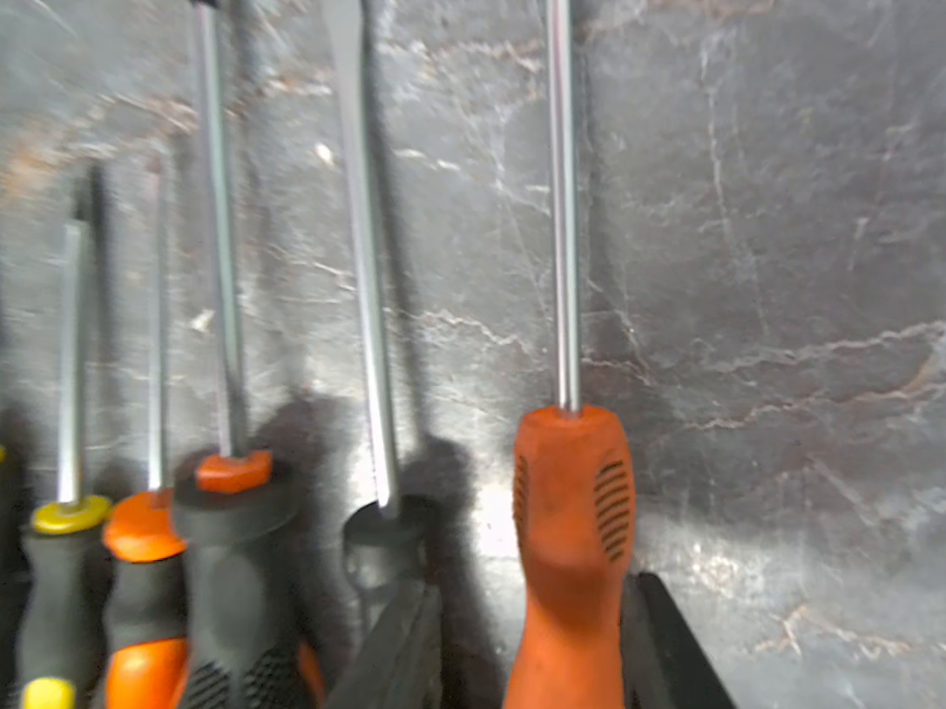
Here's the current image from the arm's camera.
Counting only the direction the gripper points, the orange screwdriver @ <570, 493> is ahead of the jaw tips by 0.013 meters.
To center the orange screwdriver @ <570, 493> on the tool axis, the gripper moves 0.007 meters to the right and 0.015 meters up.
